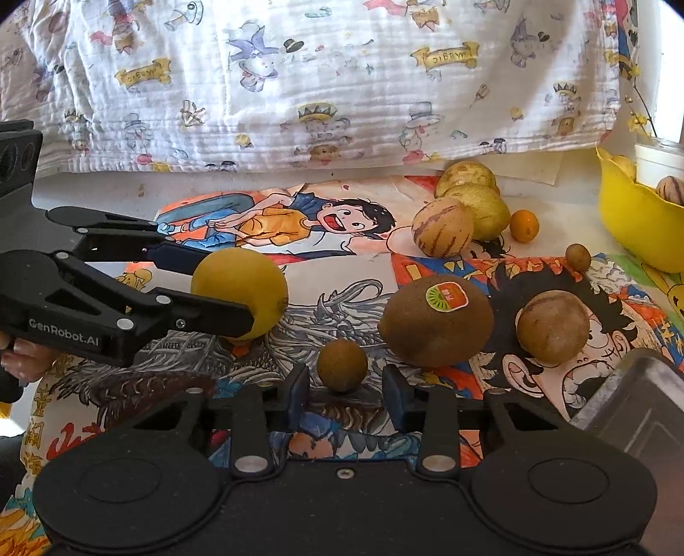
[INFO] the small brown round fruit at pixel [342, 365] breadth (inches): 1.1
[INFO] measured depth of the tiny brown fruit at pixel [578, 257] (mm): 248
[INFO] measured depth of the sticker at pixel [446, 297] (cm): 15.5
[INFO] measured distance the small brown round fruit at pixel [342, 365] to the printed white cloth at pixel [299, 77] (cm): 25.4
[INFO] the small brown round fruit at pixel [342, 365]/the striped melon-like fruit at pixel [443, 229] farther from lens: striped melon-like fruit
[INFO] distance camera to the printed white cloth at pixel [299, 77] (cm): 24.4
